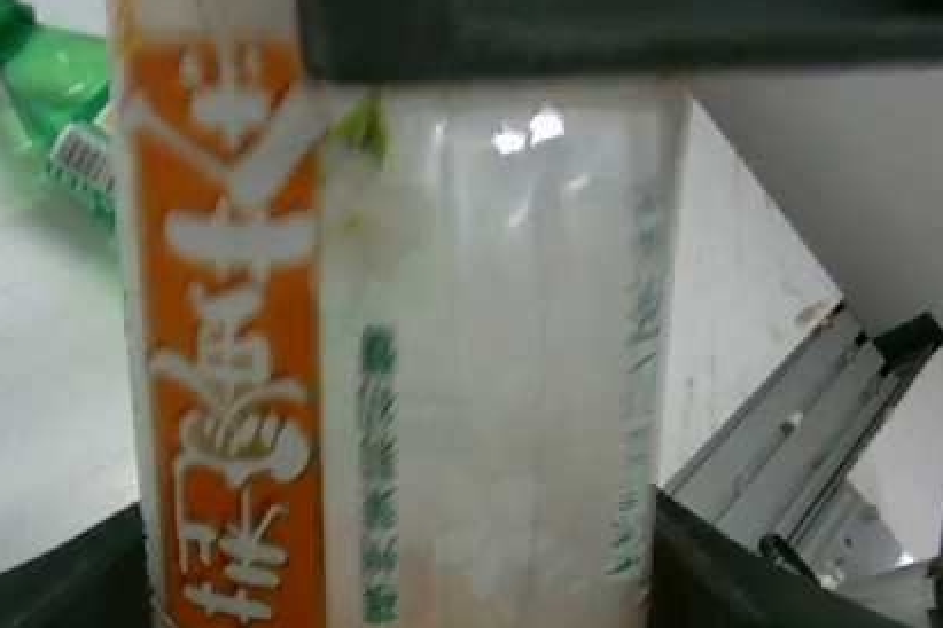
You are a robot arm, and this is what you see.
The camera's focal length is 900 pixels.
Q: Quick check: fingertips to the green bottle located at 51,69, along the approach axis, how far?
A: 230 millimetres
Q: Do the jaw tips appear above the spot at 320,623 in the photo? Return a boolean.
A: True
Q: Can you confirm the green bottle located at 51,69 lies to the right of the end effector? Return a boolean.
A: False
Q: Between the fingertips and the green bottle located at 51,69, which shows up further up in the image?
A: The green bottle located at 51,69
